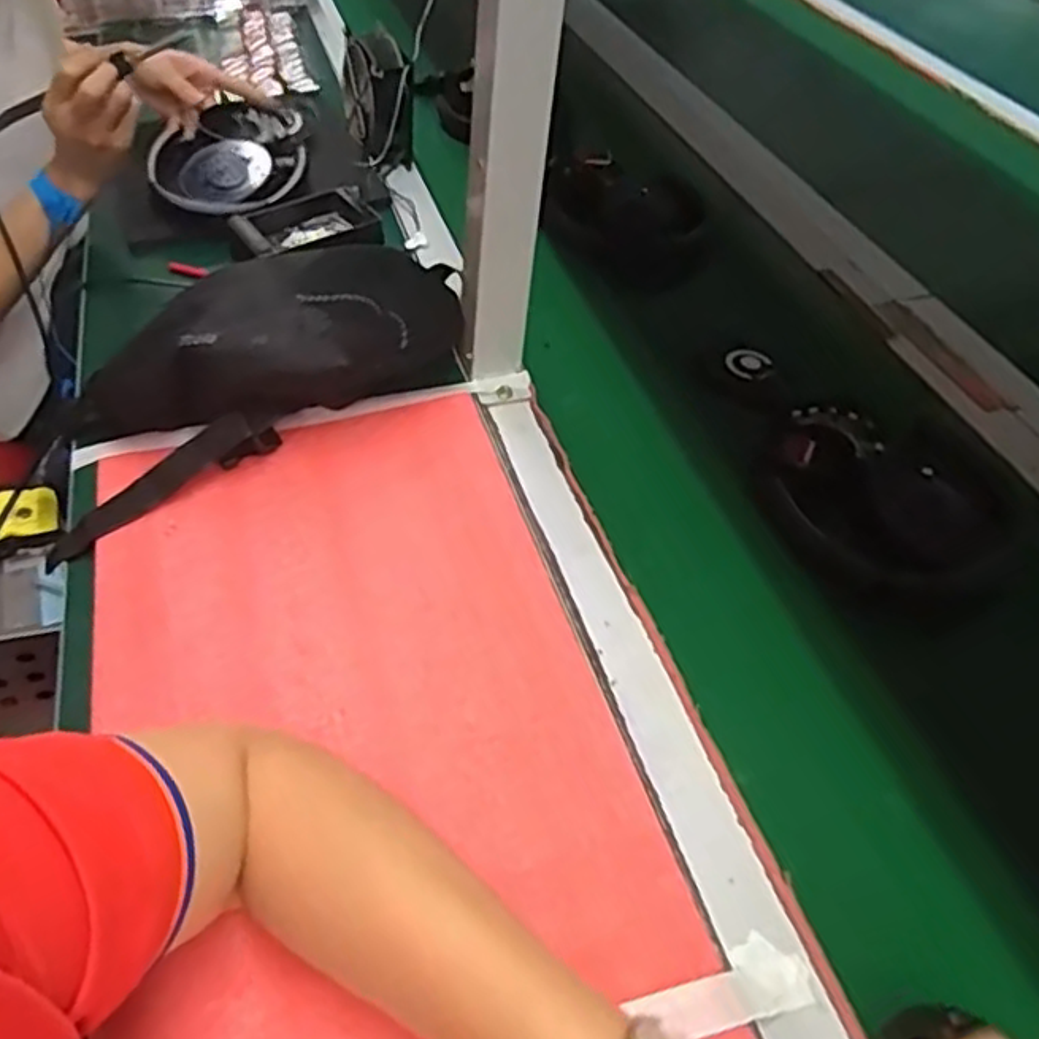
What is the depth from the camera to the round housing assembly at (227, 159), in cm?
89.0
